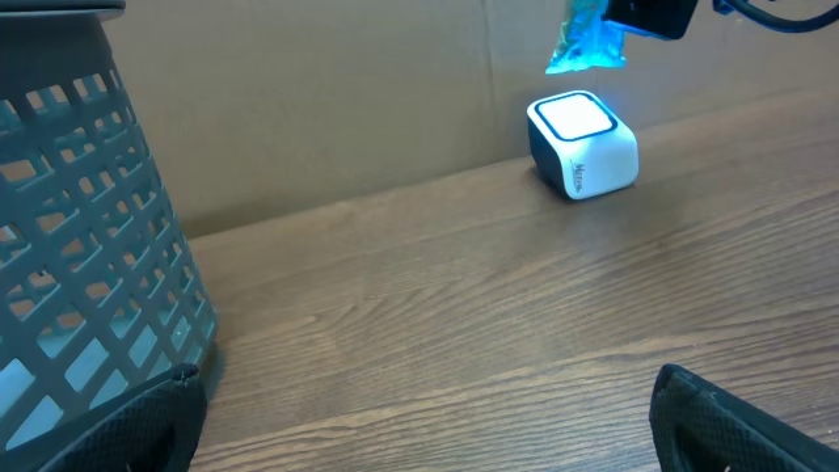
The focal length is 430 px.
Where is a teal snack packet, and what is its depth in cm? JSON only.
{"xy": [590, 45], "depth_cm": 39.6}
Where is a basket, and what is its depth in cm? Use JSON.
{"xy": [109, 314], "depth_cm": 22.6}
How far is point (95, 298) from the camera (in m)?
0.231
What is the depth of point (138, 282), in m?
0.255
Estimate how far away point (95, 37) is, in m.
0.252
